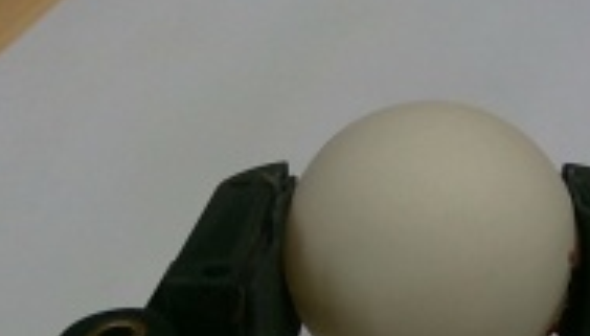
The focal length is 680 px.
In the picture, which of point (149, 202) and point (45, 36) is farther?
point (45, 36)

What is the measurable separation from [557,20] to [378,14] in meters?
0.086

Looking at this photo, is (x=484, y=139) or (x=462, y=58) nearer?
(x=484, y=139)

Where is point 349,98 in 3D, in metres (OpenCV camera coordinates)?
(0.025, -0.031, 0.306)

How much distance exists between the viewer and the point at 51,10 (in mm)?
377

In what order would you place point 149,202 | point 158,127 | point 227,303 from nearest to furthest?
point 227,303, point 149,202, point 158,127

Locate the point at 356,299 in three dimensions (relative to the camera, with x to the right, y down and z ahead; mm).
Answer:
(8, 16, 84)

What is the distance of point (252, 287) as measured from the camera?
76 millimetres

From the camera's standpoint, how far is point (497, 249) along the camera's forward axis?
80 millimetres

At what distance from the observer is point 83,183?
30.3cm

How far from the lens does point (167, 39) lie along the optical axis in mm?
349

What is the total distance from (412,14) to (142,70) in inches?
5.27

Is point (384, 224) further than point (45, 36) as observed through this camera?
No

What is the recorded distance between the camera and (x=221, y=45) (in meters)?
0.340

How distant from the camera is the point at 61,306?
26.8 cm

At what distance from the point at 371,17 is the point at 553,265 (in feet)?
0.873

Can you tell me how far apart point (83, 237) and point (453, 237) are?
0.232 meters

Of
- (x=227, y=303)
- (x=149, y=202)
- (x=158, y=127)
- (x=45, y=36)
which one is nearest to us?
(x=227, y=303)

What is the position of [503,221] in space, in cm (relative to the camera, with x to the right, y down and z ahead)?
(2.5, 0.7, 8.1)

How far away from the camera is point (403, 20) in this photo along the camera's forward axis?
0.330 metres

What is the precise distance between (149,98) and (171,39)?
39 mm

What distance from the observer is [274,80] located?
1.051ft

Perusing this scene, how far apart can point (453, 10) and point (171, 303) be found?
0.285 meters
